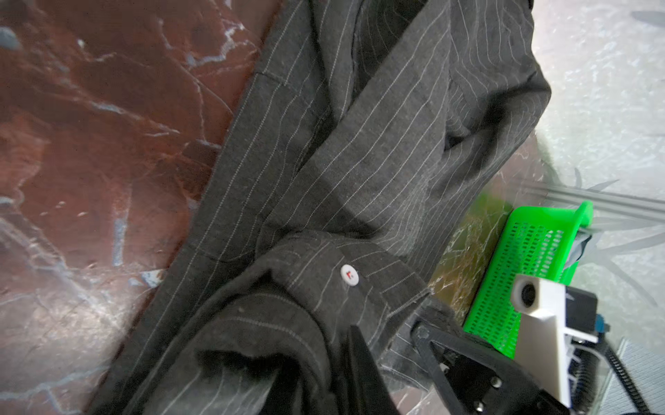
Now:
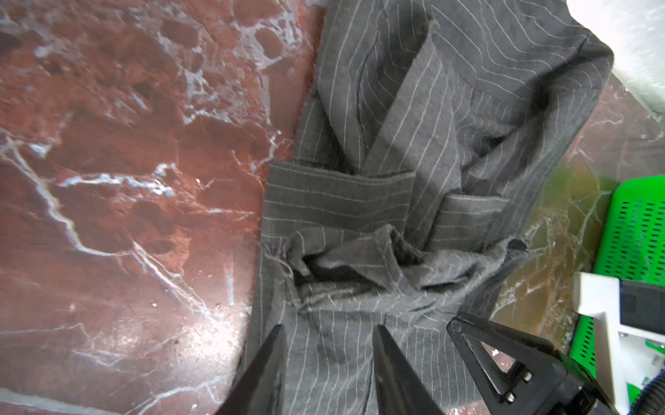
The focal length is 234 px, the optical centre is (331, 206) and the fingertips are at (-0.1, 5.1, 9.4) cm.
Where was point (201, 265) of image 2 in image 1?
[66, 192]
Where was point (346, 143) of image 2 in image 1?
[334, 70]
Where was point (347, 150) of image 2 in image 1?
[333, 82]
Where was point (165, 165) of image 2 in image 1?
out of view
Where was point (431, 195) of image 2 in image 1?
[410, 170]
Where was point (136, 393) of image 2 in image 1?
out of view
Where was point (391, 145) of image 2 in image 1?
[383, 96]
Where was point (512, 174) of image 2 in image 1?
[466, 174]
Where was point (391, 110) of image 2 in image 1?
[393, 52]
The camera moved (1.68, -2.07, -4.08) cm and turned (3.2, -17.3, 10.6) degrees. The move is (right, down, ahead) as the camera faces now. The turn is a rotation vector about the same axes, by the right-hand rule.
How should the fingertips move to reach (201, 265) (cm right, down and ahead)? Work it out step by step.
In image 1: (66, 192)
Lens distortion: small, but non-square pixels can throw off triangulation
Depth ≈ 16.7 cm
Right of the camera ≈ -9.3 cm
Down from the camera ≈ 3.9 cm
Offset = (right, down, depth) - fingertips = (-9.3, 3.9, 16.7) - (-0.1, 5.1, 9.4) = (-9.2, -1.2, 7.3) cm
If I closed now, would that point be between the fingertips? no
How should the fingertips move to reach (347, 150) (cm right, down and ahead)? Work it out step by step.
In image 1: (333, 82)
Lens distortion: small
Without the rotation = (333, 82) rotated by (-3.2, 17.3, -10.6) degrees = (382, 90)
Parallax in y = 90 - 150 = -60 px
Pixels from centre = 90 - 206 = -116 px
Depth = (focal length · move down - pixels from centre · move ahead) / parallax = (234 · (-2.07) - (-116) · (-4.08)) / (-60) = (-484.38 - 473.28) / (-60) = -957.66 / (-60) = 16.0 cm
Right of the camera ≈ 1.1 cm
Down from the camera ≈ -3.6 cm
Offset = (right, down, depth) - fingertips = (1.1, -3.6, 16.0) - (-0.1, 5.1, 9.4) = (1.2, -8.7, 6.6) cm
If I closed now, would that point be between the fingertips? no
